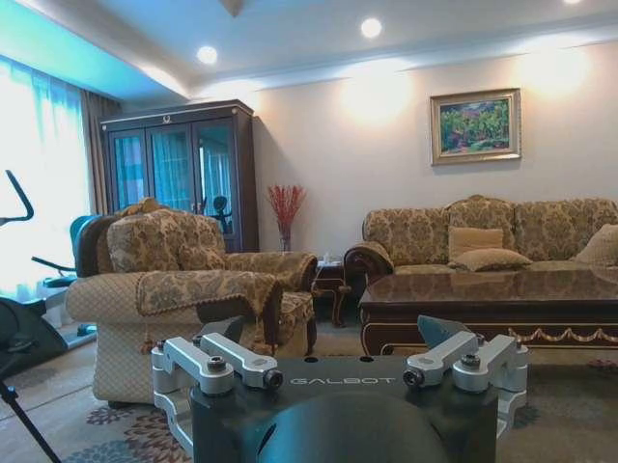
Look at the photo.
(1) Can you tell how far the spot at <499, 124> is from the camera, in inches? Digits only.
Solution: 138.2
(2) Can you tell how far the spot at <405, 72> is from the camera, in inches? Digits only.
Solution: 145.4
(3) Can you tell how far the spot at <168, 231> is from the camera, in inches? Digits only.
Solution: 80.1
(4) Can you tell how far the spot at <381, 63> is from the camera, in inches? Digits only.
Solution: 146.8
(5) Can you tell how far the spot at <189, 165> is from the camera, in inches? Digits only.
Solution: 148.9
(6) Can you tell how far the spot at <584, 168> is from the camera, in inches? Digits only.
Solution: 133.1
